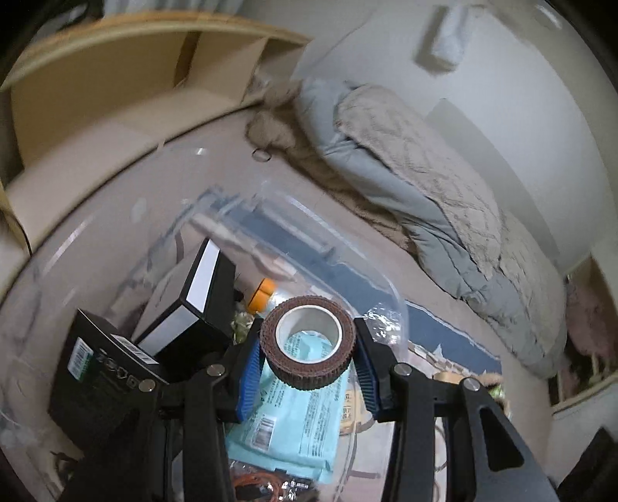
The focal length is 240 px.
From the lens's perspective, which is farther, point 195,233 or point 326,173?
point 326,173

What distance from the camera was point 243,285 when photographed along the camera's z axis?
12.99 inches

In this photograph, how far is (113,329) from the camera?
0.122 metres

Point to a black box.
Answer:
(104,375)

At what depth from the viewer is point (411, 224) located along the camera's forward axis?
584mm

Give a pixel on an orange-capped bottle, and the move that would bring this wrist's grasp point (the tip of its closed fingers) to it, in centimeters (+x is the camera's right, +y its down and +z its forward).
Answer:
(263, 292), offset (-4.5, -0.6, 11.3)

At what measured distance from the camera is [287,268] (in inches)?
15.14

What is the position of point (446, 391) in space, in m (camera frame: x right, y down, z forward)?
(0.050, 0.045, 0.065)

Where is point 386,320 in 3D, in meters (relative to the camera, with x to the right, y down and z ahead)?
(0.152, 0.106, 0.428)

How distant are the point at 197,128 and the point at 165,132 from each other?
0.361ft

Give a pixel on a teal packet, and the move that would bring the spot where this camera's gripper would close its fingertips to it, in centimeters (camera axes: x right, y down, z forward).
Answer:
[297,421], offset (-0.7, 9.0, 2.9)

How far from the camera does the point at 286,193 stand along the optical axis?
0.524 m

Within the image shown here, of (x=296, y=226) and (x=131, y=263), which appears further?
(x=131, y=263)

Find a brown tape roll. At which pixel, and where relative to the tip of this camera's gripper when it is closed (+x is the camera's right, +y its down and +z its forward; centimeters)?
[308, 353], offset (0.2, 4.3, 6.6)

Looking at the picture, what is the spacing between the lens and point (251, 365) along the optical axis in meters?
0.085

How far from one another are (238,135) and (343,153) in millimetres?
290

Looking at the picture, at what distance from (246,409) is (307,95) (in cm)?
54.5

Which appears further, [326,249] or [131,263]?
[131,263]

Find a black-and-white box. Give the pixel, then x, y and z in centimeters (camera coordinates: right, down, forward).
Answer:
[201,294], at (-8.1, 2.2, 16.9)

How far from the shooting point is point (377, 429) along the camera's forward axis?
0.316 meters

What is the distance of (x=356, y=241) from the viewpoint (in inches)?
21.82

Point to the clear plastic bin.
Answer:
(340, 270)

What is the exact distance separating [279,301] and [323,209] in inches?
14.44
